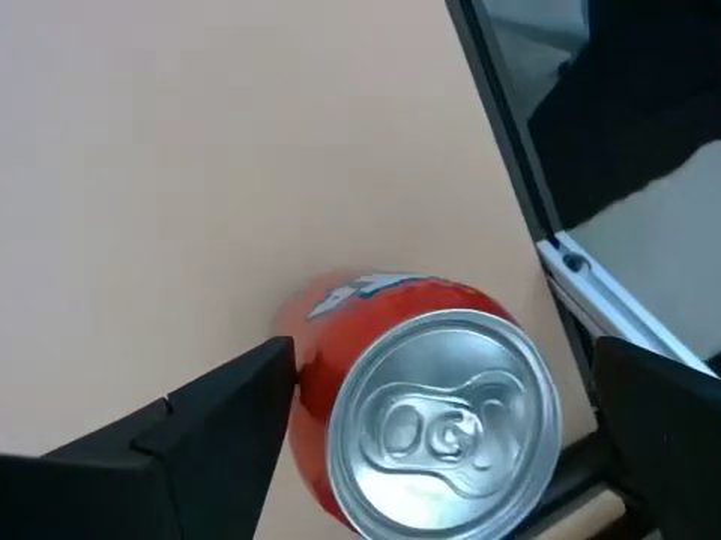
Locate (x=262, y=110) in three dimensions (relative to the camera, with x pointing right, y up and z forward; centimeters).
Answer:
(-4.4, 7.3, 22.6)

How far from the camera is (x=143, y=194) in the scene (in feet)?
0.687

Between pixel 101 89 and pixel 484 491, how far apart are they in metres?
0.209

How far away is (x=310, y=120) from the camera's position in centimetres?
23.2

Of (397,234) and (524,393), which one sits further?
(397,234)

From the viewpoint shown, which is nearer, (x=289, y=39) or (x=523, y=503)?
(x=523, y=503)

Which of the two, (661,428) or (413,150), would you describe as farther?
(413,150)

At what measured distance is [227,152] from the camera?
0.220 meters

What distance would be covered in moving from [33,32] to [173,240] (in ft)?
0.314

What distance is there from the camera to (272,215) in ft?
0.736

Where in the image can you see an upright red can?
[427,405]

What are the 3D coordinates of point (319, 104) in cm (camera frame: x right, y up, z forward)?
(-1.9, 7.9, 23.4)

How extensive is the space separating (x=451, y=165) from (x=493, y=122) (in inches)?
1.45

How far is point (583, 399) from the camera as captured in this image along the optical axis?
26.2cm

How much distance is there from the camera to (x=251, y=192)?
222mm

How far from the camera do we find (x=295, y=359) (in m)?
0.110

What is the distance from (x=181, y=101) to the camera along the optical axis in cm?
21.6
